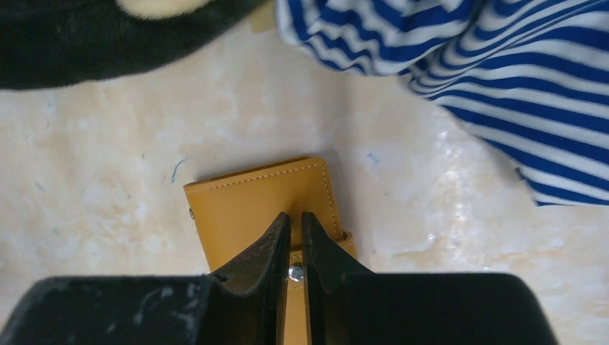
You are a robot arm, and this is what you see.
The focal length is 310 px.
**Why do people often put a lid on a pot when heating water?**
A lid keeps heat and steam in, so the water boils sooner.

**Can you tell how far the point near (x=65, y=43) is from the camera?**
147 millimetres.

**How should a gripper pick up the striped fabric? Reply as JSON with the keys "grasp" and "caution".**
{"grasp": "pinch a raised fold of the fabric between the fingers and lift slowly", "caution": "the fabric is soft and may drag or shift nearby items as it lifts"}

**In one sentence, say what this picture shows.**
A dark two-fingered gripper is over a tan, stitched, leather-like item on a pale, marked surface, with striped fabric and a dark fuzzy item nearby.

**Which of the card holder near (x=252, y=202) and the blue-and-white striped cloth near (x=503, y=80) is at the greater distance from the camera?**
The card holder.

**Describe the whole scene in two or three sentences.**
A pale, scuffed surface with a few small blue marks is seen from above. A tan leather-like item with stitched edges and a metal snap lies near the bottom middle, partly hidden by dark gripper fingers. Blue and white striped fabric is at the top right, and a dark fuzzy item is at the top left.

